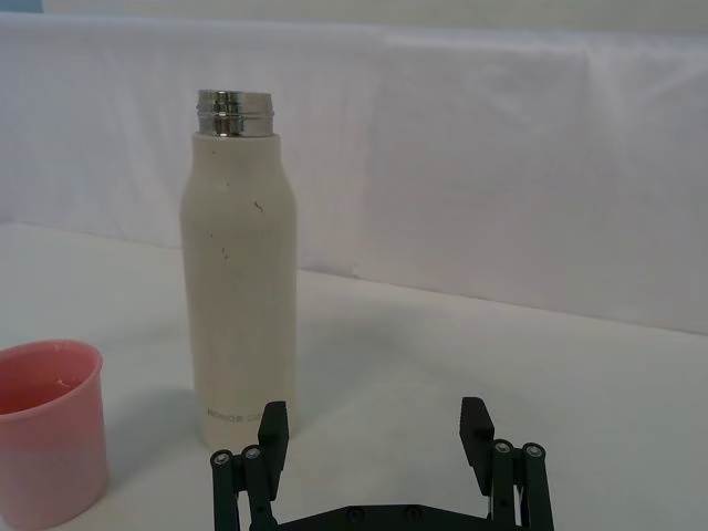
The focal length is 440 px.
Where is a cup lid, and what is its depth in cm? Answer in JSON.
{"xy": [47, 433], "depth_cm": 21.6}
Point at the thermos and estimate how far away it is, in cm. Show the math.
Location: (240, 287)
Opposite edges: (184, 271), (295, 271)
Size in the image = 295 - 184 = 111 px
Physical size ~ 6.7 cm
Depth = focal length * physical size / size in the image = 440 * 6.7 / 111 = 26.6 cm
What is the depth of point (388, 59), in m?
0.486
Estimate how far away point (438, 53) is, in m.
0.471
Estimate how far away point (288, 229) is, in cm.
26.1
